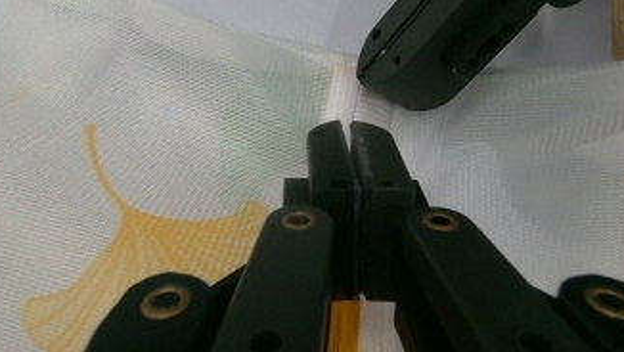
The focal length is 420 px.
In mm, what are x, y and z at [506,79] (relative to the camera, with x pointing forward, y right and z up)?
(117, 55, 28)

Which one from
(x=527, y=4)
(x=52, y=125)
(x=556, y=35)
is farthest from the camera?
(x=556, y=35)

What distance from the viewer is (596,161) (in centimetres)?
10.7

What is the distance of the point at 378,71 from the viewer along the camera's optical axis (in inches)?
4.12

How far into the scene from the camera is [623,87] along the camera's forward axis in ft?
0.348

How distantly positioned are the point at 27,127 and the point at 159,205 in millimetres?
42

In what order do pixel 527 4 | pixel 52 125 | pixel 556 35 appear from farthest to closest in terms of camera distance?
pixel 556 35 > pixel 52 125 > pixel 527 4

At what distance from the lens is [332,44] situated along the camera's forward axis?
0.409 feet

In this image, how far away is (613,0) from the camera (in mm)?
137

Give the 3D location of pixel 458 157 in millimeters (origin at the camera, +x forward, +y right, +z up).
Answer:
(110, 39, 5)

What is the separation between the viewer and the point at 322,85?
117 mm

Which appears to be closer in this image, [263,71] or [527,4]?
[527,4]

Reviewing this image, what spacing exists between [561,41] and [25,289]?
0.166m

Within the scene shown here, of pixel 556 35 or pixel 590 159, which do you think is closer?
pixel 590 159

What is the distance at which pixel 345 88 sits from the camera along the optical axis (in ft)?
0.380

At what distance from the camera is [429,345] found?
6.4 centimetres

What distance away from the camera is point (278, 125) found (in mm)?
113

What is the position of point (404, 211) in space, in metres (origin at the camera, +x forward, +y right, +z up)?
(0.072, 0.016, -0.006)

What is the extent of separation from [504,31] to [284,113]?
58 millimetres

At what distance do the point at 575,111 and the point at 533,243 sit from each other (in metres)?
0.037

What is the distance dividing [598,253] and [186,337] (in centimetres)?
9.7

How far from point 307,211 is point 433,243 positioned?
21 mm

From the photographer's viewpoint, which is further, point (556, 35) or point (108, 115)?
point (556, 35)
